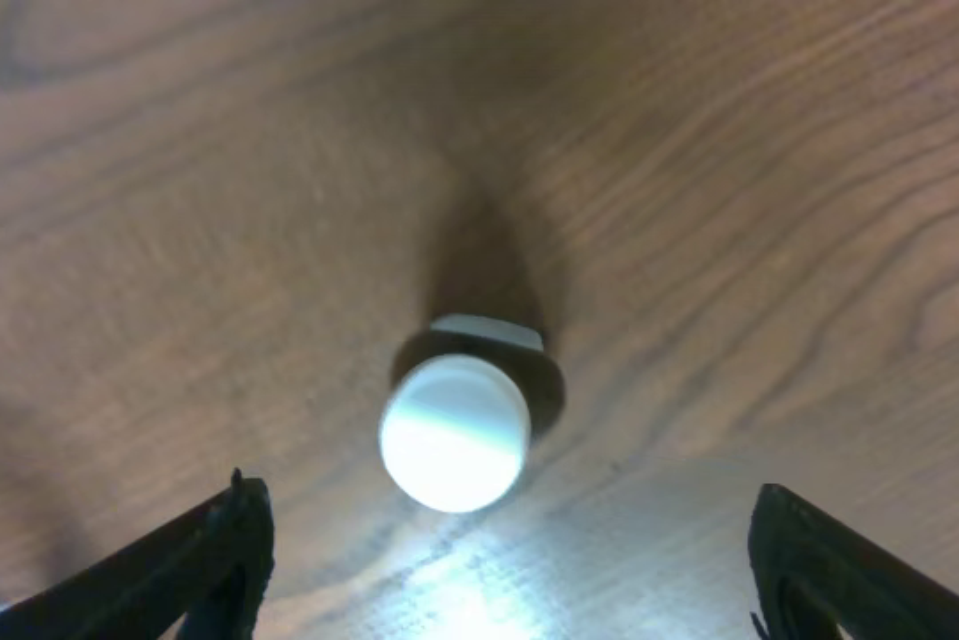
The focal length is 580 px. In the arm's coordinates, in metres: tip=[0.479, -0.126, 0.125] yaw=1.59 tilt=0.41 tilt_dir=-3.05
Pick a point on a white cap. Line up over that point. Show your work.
White cap: at (457, 416)
Where the gripper would land: (513, 479)
Error right in the picture ≈ -0.012 m
Error up in the picture ≈ 0.013 m
Picture right, in the arm's axes = (cos(yaw), sin(yaw)) = (cos(1.59), sin(1.59)) = (-0.019, 1.000)
Picture up, in the arm's axes = (-sin(yaw), cos(yaw)) = (-1.000, -0.019)
Move = error right × picture right + error up × picture up = -0.012 × (-0.019, 1.000) + 0.013 × (-1.000, -0.019) = (-0.013, -0.012) m
Goal = tip + move = (0.479, -0.126) + (-0.013, -0.012) = (0.466, -0.138) m
Length of the move = √((-0.013)² + (-0.012)²) = 0.018 m
Lined up already (within 0.02 m)? 0.018 < 0.02, so yes
